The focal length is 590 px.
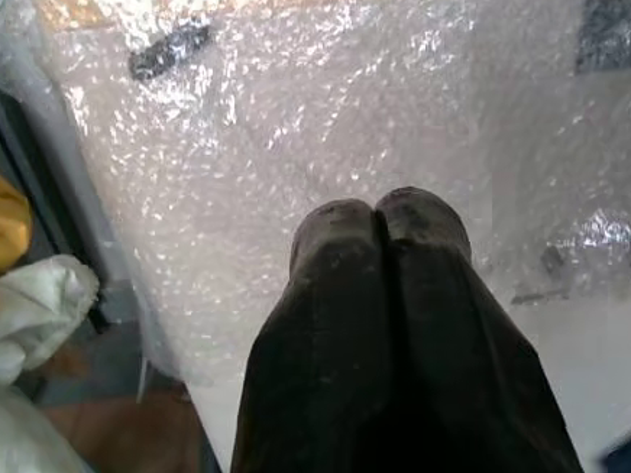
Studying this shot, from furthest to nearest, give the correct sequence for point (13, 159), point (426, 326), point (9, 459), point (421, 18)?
point (13, 159) > point (9, 459) > point (421, 18) > point (426, 326)

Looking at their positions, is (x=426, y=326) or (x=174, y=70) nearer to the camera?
(x=426, y=326)

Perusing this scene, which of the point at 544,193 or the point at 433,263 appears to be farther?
the point at 544,193

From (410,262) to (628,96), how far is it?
0.276 meters

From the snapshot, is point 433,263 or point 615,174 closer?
point 433,263

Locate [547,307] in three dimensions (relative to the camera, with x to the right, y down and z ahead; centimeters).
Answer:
(15.1, 4.6, 38.3)

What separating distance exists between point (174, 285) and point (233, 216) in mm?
63

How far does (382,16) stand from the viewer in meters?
0.263

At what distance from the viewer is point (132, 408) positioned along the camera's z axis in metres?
0.914

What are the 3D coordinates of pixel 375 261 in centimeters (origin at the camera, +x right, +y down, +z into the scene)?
(0.7, 0.3, 7.3)

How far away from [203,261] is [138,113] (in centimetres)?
9.3

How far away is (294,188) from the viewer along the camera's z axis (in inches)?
12.40

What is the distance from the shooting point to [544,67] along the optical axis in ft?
0.911

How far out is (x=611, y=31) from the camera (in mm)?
271

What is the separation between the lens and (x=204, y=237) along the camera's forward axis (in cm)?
33.5

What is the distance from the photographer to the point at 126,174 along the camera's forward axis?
0.316m

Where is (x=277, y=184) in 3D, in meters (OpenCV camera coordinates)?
(-0.020, -0.028, 0.314)

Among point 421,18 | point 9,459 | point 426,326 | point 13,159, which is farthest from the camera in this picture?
point 13,159

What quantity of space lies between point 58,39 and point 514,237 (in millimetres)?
260

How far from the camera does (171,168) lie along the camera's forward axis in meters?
0.310

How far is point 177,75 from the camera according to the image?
0.926ft

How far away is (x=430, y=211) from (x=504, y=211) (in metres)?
0.253

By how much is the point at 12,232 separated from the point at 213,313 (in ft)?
0.425
